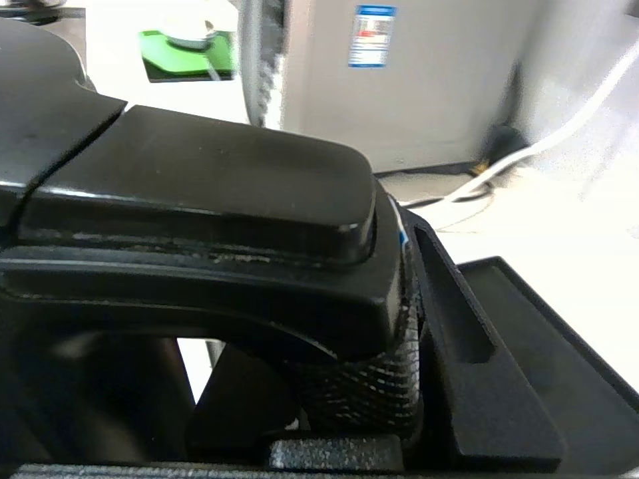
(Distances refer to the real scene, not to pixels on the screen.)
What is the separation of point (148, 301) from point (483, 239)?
0.53 metres

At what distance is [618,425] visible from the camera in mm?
362

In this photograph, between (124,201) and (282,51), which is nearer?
(124,201)

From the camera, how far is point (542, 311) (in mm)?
454

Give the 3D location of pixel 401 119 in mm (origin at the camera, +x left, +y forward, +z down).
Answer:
(-109, 572, -159)

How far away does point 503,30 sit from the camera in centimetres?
55.2

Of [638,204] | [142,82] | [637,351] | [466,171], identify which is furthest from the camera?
[142,82]

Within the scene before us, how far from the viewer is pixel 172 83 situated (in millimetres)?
861

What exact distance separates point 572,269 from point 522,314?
12.2 centimetres

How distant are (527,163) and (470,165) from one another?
82mm

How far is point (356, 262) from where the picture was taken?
0.06 m

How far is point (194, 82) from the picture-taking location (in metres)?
0.87

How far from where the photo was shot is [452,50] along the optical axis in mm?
538

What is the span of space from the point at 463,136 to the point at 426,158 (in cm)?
6.4

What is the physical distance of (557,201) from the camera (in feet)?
1.99

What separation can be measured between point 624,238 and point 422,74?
0.33 metres

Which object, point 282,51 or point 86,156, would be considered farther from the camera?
point 282,51

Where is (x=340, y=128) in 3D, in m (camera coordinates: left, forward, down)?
(-0.027, 0.544, -0.140)

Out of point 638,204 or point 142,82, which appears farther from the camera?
point 142,82

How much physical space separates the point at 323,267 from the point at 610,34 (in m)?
0.63

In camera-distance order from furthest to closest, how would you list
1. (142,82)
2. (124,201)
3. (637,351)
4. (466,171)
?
1. (142,82)
2. (466,171)
3. (637,351)
4. (124,201)

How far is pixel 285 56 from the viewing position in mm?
465

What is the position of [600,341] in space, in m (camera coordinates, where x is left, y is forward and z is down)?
(-0.286, 0.434, 0.104)
